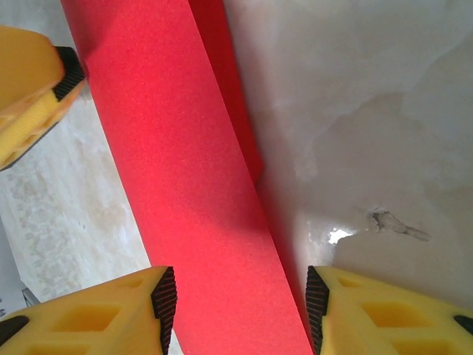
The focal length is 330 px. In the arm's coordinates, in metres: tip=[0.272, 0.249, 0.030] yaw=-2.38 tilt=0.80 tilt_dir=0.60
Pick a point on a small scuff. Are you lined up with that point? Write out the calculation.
Small scuff: at (382, 218)
Going straight down, the gripper lands at: (274, 259)
Error right in the picture ≈ 0.028 m
Error up in the picture ≈ 0.023 m
Picture right, in the arm's axes = (cos(yaw), sin(yaw)) = (cos(-2.38), sin(-2.38)) = (-0.724, -0.690)
Picture up, in the arm's axes = (-sin(yaw), cos(yaw)) = (0.690, -0.724)
Move = error right × picture right + error up × picture up = 0.028 × (-0.724, -0.690) + 0.023 × (0.690, -0.724) = (-0.004, -0.036) m
Goal = tip + move = (0.272, 0.249) + (-0.004, -0.036) = (0.268, 0.213) m
Length of the move = √((-0.004)² + (-0.036)²) = 0.036 m
Lined up (within 0.02 m)? 0.036 ≥ 0.02, so no
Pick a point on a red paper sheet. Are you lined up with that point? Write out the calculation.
Red paper sheet: at (164, 115)
Going straight down, the gripper lands at: (274, 259)
Error right in the picture ≈ -0.046 m
Error up in the picture ≈ 0.040 m
Picture right, in the arm's axes = (cos(yaw), sin(yaw)) = (cos(-2.38), sin(-2.38)) = (-0.724, -0.690)
Picture up, in the arm's axes = (-sin(yaw), cos(yaw)) = (0.690, -0.724)
Move = error right × picture right + error up × picture up = -0.046 × (-0.724, -0.690) + 0.040 × (0.690, -0.724) = (0.061, 0.003) m
Goal = tip + move = (0.272, 0.249) + (0.061, 0.003) = (0.333, 0.252) m
Length of the move = √(0.061² + 0.003²) = 0.061 m
Lined up (within 0.02 m)? 0.061 ≥ 0.02, so no
